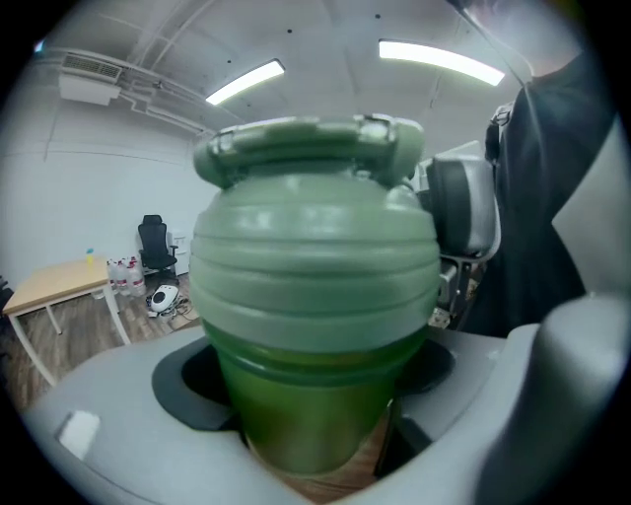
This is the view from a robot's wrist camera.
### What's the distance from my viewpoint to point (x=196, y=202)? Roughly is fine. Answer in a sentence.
From the look of it, point (x=196, y=202) is 2.7 m from the camera.

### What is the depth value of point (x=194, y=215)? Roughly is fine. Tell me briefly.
Point (x=194, y=215) sits 2.7 m from the camera.

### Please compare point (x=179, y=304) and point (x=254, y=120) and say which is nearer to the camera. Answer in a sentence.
Of point (x=179, y=304) and point (x=254, y=120), the lower depth value goes to point (x=179, y=304).

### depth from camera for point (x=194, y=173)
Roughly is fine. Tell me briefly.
Along the camera's viewing axis, point (x=194, y=173) is 2.5 m out.

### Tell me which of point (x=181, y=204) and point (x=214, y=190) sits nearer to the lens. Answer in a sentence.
Looking at point (x=181, y=204) and point (x=214, y=190), what sits nearer the lens is point (x=181, y=204).

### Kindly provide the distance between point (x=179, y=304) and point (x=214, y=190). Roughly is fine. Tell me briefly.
Point (x=179, y=304) and point (x=214, y=190) are 2.6 m apart.

